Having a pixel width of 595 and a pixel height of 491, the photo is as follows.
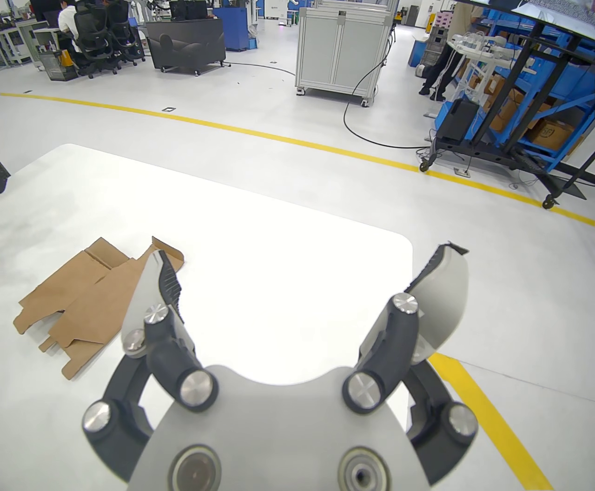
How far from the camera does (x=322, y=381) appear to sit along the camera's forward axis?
61 mm

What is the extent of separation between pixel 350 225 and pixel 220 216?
0.903 feet

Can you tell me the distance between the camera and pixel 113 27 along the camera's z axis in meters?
3.219

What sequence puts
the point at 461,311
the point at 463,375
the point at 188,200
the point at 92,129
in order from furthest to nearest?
the point at 92,129 > the point at 463,375 > the point at 188,200 > the point at 461,311

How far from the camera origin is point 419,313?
0.251ft

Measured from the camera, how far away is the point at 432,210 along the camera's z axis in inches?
57.71

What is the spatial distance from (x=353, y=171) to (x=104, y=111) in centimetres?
282.4

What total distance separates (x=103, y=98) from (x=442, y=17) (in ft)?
18.996

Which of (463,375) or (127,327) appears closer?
(127,327)

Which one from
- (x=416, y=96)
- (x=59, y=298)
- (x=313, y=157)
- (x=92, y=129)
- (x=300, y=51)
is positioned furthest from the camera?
(x=416, y=96)

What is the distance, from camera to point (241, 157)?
1824 millimetres

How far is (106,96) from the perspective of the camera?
271.6 centimetres

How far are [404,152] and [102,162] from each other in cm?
218.5

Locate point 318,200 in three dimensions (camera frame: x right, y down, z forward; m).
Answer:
(0.226, -0.278, 1.492)

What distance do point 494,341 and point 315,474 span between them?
133.7cm

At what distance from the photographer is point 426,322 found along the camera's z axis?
0.076 metres

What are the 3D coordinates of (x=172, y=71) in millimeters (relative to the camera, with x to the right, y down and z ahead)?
(-1783, -2763, 3451)

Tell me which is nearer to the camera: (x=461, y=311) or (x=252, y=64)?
(x=461, y=311)

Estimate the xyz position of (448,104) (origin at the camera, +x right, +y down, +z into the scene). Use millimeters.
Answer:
(1728, -1446, 2148)

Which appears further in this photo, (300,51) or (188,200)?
(300,51)

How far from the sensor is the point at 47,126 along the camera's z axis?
7.183ft

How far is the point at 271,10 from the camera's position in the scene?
5522 mm

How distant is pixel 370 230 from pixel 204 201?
0.366 metres
